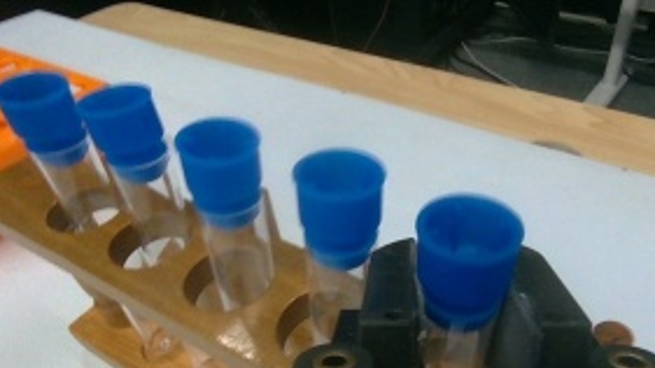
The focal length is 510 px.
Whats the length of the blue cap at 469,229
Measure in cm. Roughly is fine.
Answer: 2 cm
